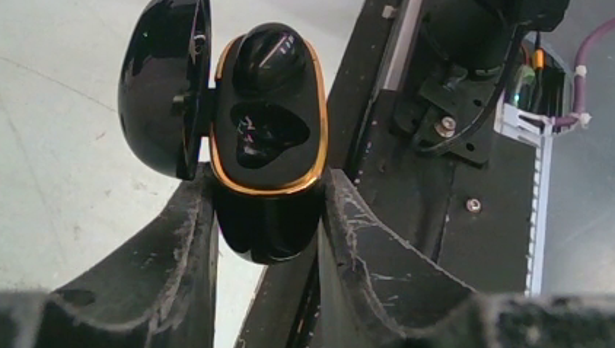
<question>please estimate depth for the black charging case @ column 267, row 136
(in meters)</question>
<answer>Around 0.121 m.</answer>
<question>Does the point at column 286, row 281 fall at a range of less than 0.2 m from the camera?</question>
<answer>No.</answer>
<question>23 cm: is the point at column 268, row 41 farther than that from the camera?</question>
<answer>No.</answer>
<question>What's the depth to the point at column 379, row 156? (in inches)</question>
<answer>Around 15.9 in.</answer>
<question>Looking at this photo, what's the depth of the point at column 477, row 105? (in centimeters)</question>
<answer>Around 44.0 cm.</answer>
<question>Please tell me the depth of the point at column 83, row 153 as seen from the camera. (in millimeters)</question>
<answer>Around 345 mm.</answer>
